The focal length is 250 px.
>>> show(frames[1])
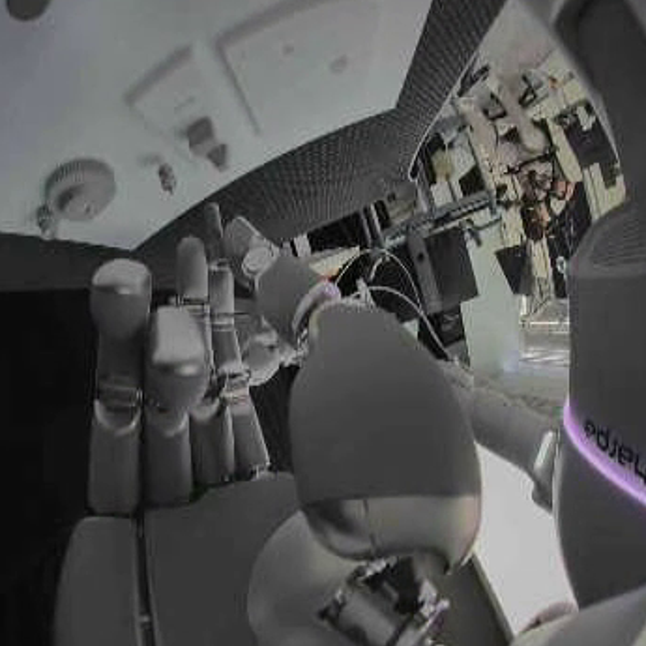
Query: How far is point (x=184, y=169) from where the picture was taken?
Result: Approx. 20.3 cm.
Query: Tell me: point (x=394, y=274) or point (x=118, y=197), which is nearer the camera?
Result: Point (x=118, y=197).
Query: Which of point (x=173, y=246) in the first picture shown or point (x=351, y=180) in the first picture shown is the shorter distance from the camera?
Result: Point (x=173, y=246) in the first picture shown.
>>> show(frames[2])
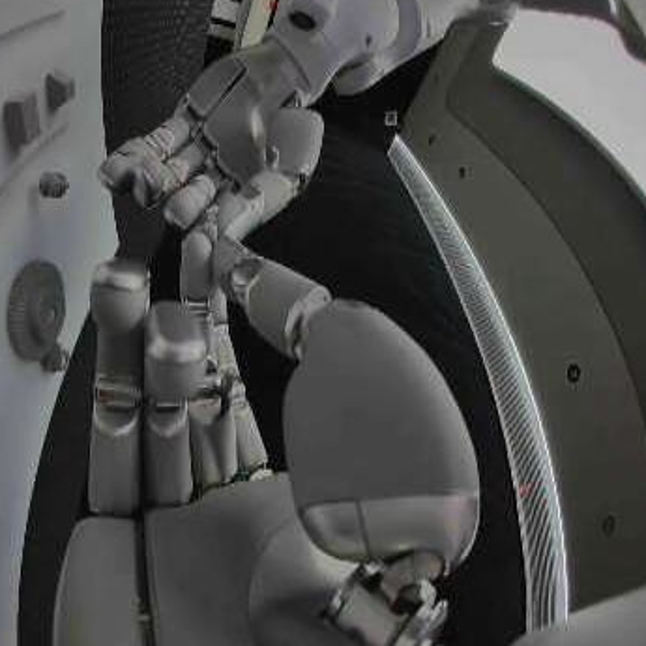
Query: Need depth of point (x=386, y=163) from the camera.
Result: Approx. 236.4 cm.
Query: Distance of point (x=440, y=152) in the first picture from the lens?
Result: Approx. 120.5 cm.
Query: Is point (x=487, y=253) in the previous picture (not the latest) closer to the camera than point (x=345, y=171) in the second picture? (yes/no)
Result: No.
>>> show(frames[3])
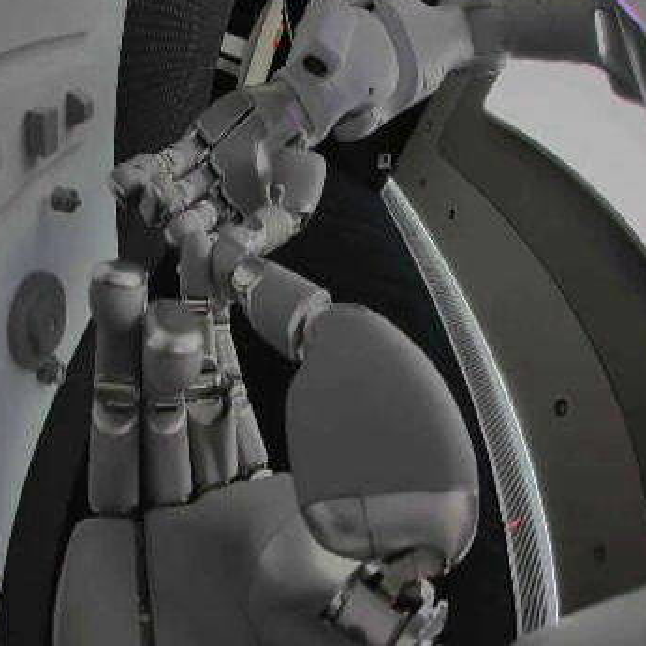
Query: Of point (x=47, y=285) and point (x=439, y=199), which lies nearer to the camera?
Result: Point (x=47, y=285).
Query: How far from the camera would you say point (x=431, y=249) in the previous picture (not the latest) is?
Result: Approx. 179.2 cm.
